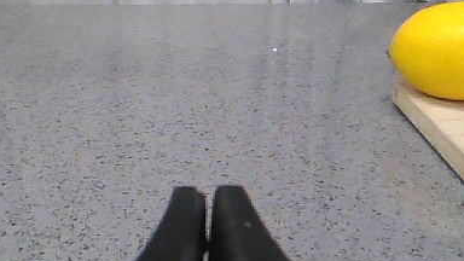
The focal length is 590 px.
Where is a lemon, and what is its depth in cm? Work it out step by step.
Location: (459, 50)
Endpoints: (460, 1), (460, 99)
Span in the image = 99 − 1 = 98 px
True span ≈ 6.5 cm
Depth = focal length × true span ÷ span in the image = 590 × 6.5 ÷ 98 = 39.1 cm
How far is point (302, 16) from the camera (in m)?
0.717
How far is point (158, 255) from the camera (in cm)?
8.6
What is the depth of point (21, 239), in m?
0.295
